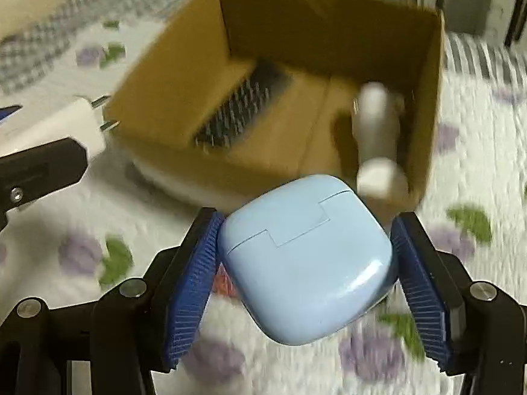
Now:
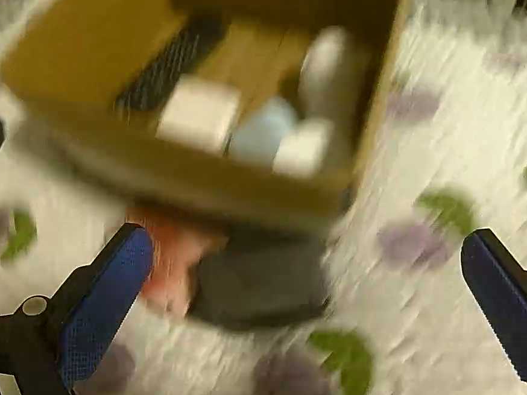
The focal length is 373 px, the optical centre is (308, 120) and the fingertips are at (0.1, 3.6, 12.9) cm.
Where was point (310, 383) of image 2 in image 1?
[385, 349]
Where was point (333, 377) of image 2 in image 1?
[401, 343]
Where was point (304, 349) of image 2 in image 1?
[375, 326]
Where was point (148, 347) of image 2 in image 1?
[253, 342]
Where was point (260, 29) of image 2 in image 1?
[308, 77]
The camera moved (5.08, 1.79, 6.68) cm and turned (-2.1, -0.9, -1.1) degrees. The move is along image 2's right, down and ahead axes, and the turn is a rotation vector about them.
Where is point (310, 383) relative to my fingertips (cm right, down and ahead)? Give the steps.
In image 1: (385, 349)
Lens distortion: too large to triangulate
Depth ≈ 15.1 cm
Right of the camera ≈ 0.1 cm
Down from the camera ≈ 13.0 cm
Offset = (right, down, depth) − fingertips = (0.1, 13.0, 15.1) − (0.1, 3.6, 12.9) = (0.0, 9.4, 2.2) cm
Between the fingers? no
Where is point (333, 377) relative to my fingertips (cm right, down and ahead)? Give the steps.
In image 1: (401, 343)
Lens distortion: too large to triangulate
Depth ≈ 15.2 cm
Right of the camera ≈ 1.3 cm
Down from the camera ≈ 12.7 cm
Offset = (right, down, depth) − fingertips = (1.3, 12.7, 15.2) − (0.1, 3.6, 12.9) = (1.2, 9.1, 2.3) cm
Between the fingers? no
